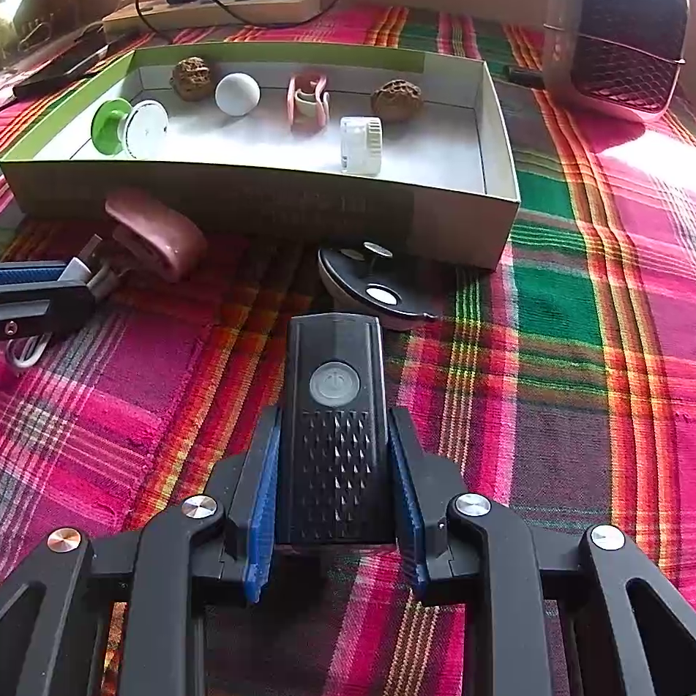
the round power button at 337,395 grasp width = 0.013 m
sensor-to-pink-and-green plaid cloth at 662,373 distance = 0.140 m
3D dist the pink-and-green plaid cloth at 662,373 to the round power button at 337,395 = 0.133 m
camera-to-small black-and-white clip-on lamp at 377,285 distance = 0.140 m
